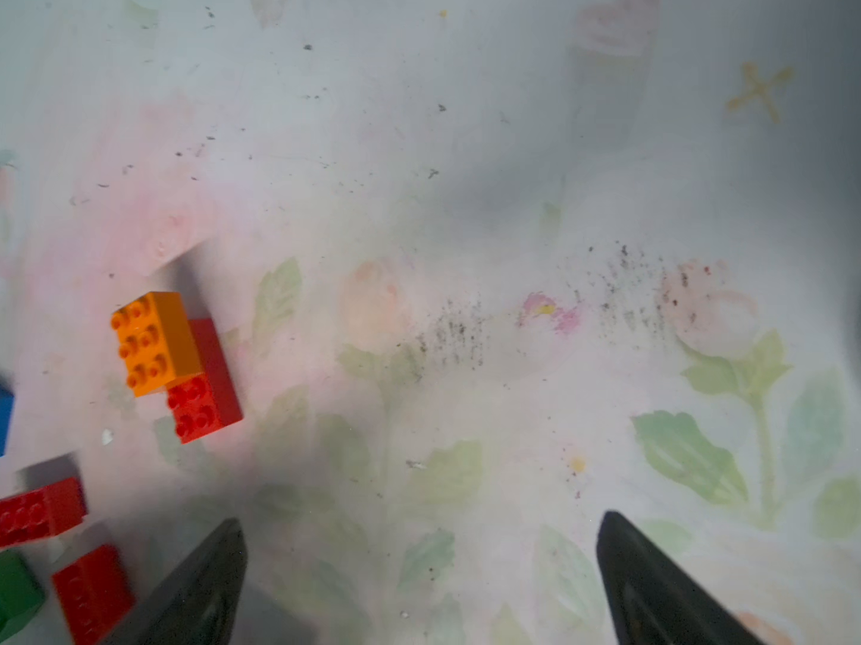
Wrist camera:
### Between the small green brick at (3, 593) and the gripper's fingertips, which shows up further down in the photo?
the small green brick at (3, 593)

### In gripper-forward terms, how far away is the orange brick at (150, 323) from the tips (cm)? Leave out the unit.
12.7

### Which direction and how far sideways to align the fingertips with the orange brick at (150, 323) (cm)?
left by 14.4

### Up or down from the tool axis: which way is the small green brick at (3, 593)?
down

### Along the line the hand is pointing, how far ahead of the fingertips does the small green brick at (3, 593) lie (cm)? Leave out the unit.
10.8

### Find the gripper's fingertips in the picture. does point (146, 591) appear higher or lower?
lower

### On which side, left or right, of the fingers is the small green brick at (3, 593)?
left

